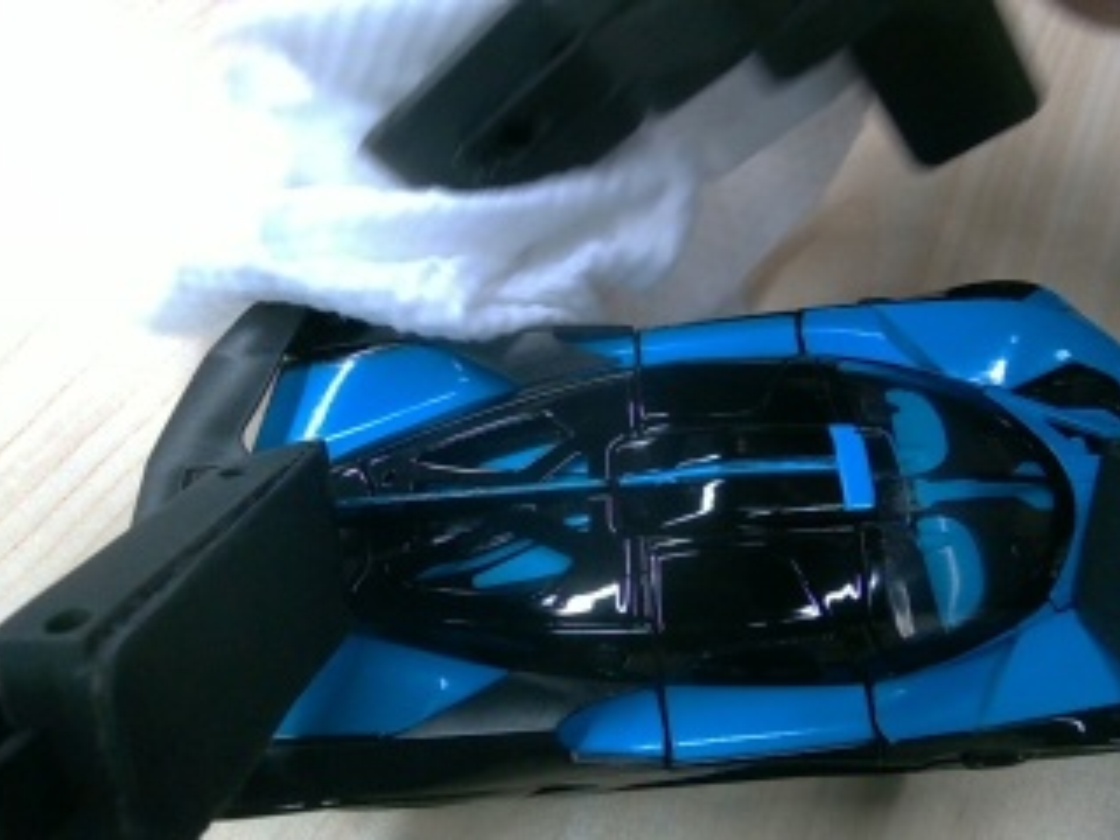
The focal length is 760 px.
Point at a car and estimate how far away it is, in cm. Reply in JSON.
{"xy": [712, 533], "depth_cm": 8.5}
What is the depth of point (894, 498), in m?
0.086
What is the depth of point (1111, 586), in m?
0.078
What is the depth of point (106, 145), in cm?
17.8
